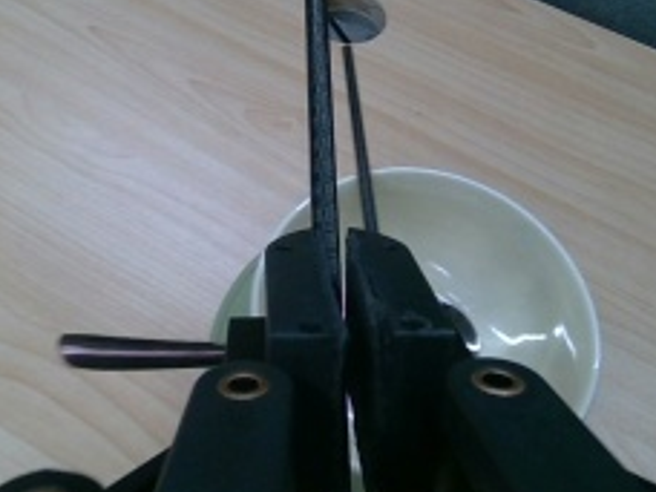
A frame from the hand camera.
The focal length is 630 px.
> Could you estimate how far the surface at (269, 128) is from the camera, in cm? Roughly is fine. Just the number.
34
> When you look at this picture and think about how far things are from the camera, which would you say is nearer, the surface at (643, 119) or the surface at (220, 315)?
surface at (220, 315)
> Is the distance from the camera to the surface at (645, 82) smaller than the distance from the camera to the surface at (407, 338)? Answer yes or no.
No
> From the camera, how far is the surface at (133, 110), in cm? Roughly is fine. Just the number.
34
